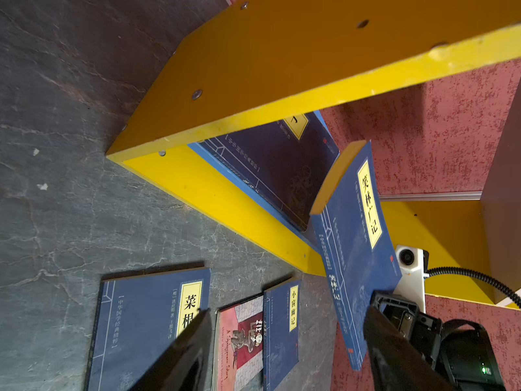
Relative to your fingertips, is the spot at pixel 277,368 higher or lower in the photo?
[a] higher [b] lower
b
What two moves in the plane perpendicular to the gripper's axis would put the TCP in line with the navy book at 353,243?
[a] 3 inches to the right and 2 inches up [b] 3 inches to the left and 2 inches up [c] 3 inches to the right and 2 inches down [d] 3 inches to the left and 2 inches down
c
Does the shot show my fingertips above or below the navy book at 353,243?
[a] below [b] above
a
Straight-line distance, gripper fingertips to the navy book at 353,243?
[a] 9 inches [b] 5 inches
b
